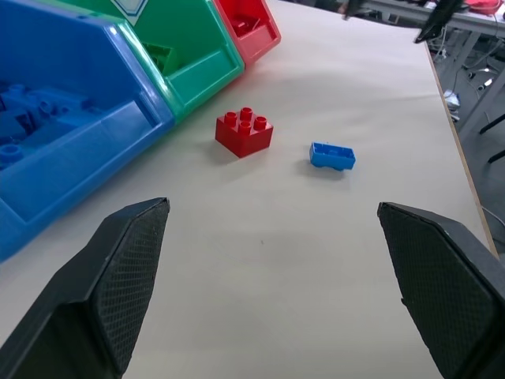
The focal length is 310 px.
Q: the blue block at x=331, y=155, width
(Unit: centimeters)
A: I'd say 1.6 cm.
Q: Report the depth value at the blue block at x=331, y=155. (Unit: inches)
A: Looks like 8.9 in.
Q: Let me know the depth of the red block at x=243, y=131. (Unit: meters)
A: The red block at x=243, y=131 sits about 0.216 m away.
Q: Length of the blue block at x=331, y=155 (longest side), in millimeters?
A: 33 mm, roughly.
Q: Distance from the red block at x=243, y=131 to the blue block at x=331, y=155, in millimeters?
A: Estimated: 66 mm.
